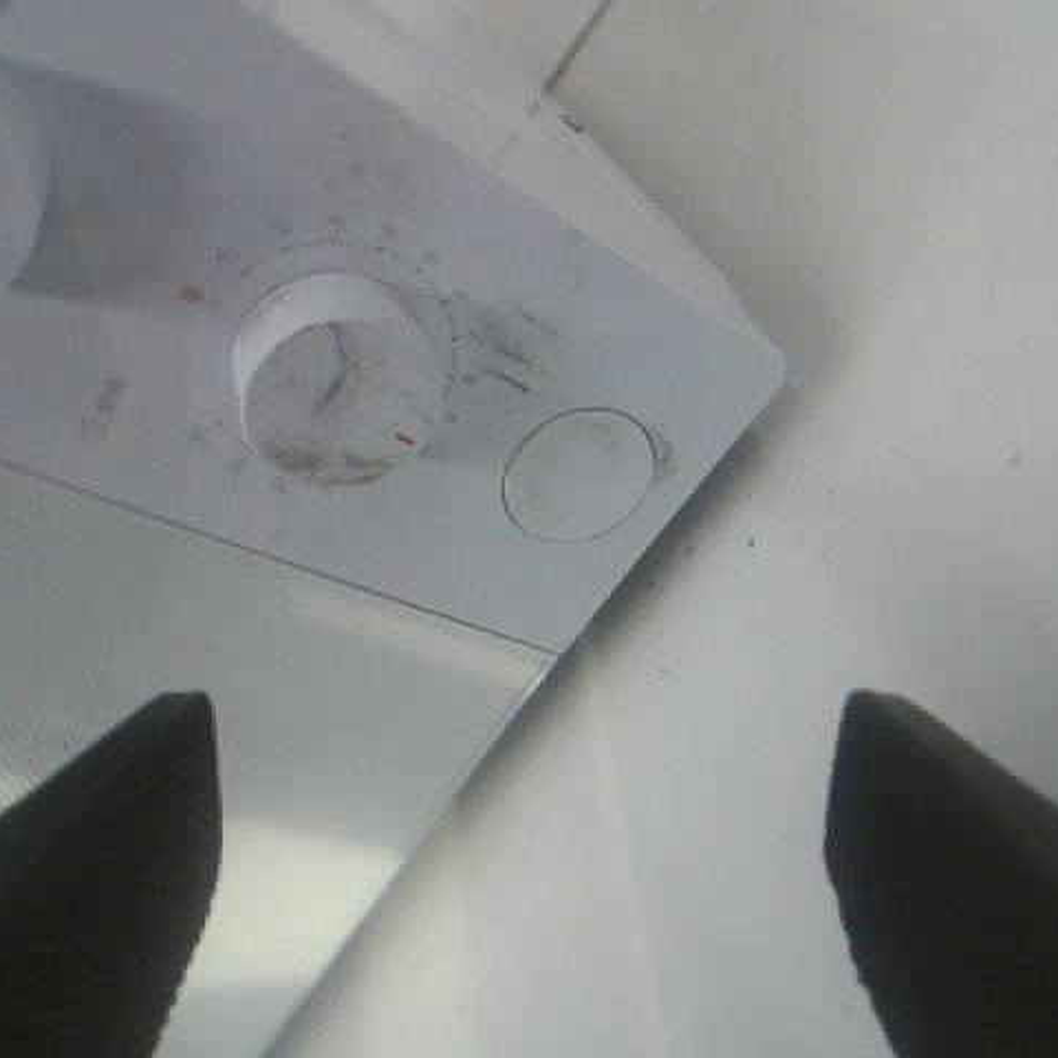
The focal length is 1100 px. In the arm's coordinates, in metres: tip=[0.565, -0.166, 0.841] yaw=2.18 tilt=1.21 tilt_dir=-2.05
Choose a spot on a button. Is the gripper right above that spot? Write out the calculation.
Button: at (580, 474)
Where the gripper would land: (1035, 930)
Gap right in the image ≈ -0.053 m
Gap up in the image ≈ 0.098 m
Image right, in the arm's axes = (cos(yaw), sin(yaw)) = (cos(2.18), sin(2.18)) = (-0.572, 0.820)
Image up, in the arm's axes = (-sin(yaw), cos(yaw)) = (-0.820, -0.572)
Move = gap right · image right + gap up · image up = -0.053 · (-0.572, 0.820) + 0.098 · (-0.820, -0.572) = (-0.050, -0.100) m
Goal = tip + move = (0.565, -0.166) + (-0.050, -0.100) = (0.515, -0.266) m
Length of the move = √((-0.050)² + (-0.100)²) = 0.112 m
Lined up (within 0.02 m)? 0.112 ≥ 0.02, so no
